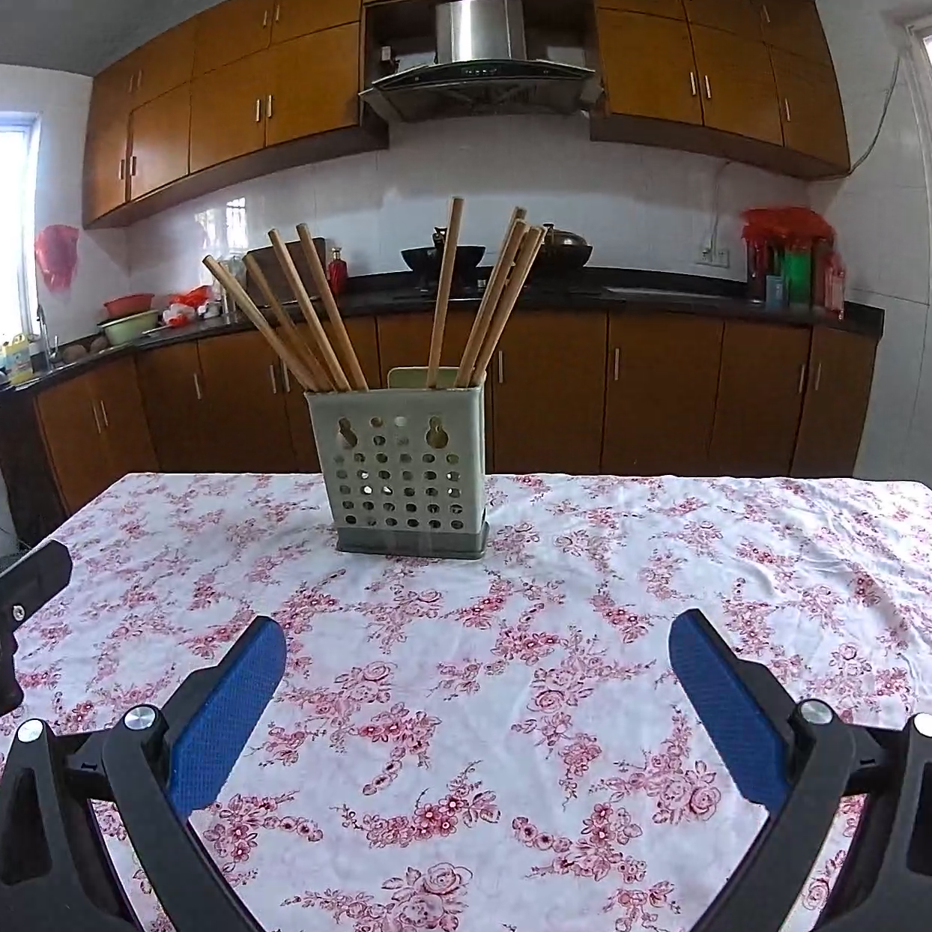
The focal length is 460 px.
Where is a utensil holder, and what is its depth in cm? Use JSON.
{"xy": [398, 452], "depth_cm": 33.5}
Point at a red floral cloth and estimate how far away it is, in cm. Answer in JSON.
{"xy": [481, 753], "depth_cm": 20.9}
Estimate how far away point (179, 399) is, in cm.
158.1
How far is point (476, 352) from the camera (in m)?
0.29
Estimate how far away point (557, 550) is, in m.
0.38
